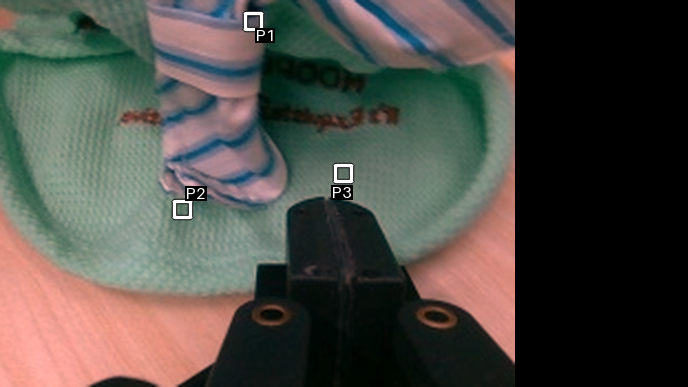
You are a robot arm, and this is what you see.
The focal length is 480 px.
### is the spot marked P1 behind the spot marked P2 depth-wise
nope

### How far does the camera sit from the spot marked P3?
14.9 cm

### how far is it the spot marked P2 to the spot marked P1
6.3 cm

